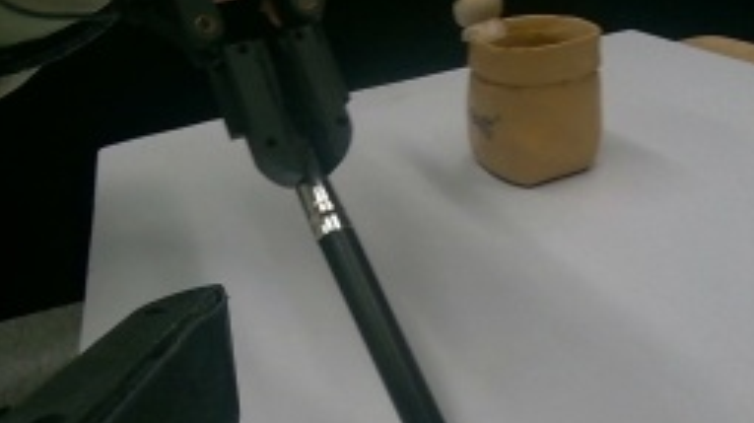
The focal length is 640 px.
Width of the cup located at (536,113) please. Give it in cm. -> 7.2
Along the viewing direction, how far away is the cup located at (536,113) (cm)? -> 34.4
